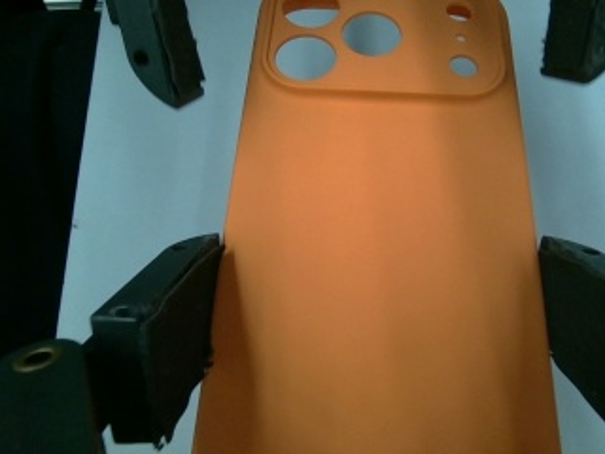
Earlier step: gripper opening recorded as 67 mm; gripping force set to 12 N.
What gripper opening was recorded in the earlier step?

67 mm

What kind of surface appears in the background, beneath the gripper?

A pale, flat surface

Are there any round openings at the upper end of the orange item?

Yes, there are round openings at its upper end.

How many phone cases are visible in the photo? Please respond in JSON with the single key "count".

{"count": 1}

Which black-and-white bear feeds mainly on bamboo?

The giant panda

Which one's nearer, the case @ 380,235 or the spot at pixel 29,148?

In this photo, of the case @ 380,235 and the spot at pixel 29,148, the one closer to the camera is the case @ 380,235.

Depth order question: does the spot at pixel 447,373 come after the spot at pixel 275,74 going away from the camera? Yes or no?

no

